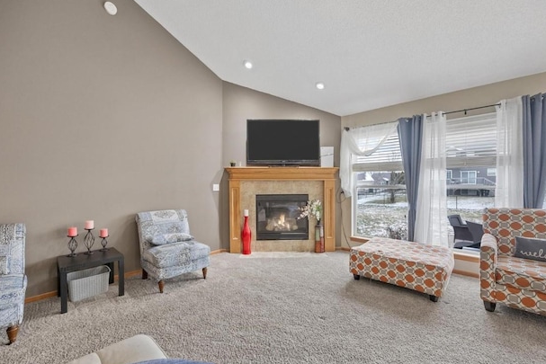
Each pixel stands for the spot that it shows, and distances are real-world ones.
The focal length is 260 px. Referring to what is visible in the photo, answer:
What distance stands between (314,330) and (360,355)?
395 millimetres

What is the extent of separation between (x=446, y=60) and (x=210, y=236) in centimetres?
392

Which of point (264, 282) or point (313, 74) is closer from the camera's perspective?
point (264, 282)

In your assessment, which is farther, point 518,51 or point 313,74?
point 313,74

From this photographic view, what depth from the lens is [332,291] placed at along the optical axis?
2798 millimetres

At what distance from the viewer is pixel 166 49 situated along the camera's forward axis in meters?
3.64

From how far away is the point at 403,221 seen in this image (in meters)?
4.19

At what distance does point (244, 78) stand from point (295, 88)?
84 centimetres

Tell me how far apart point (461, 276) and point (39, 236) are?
4.95m

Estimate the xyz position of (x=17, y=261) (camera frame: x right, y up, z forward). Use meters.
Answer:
(-2.28, -0.71, 2.25)

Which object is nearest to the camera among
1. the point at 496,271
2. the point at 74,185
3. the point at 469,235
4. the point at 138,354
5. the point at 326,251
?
the point at 138,354

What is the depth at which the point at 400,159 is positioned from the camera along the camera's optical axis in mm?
4087

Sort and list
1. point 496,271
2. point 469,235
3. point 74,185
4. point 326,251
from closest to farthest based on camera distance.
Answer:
point 496,271 → point 74,185 → point 469,235 → point 326,251

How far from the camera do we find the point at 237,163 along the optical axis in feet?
14.4

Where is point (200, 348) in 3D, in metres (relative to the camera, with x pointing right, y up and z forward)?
(-0.53, -1.21, 1.84)

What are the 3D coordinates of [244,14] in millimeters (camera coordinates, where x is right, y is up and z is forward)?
(-329, 1890, 2937)

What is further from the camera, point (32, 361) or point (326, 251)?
point (326, 251)

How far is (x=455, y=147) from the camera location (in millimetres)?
3565

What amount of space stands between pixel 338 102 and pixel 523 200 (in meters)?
2.65

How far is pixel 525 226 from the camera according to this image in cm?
277

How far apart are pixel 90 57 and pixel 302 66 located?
258 cm

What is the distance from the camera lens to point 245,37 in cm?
326

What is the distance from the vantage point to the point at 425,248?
3182 mm
